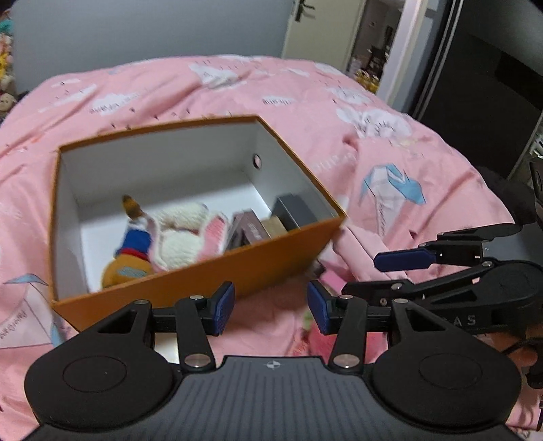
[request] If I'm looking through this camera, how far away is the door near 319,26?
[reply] About 70.7 inches.
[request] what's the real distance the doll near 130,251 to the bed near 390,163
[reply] roughly 15.2 inches
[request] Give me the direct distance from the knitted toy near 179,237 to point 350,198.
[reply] About 10.1 inches.
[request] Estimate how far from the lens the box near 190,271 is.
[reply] The box near 190,271 sits about 7.5 inches away.
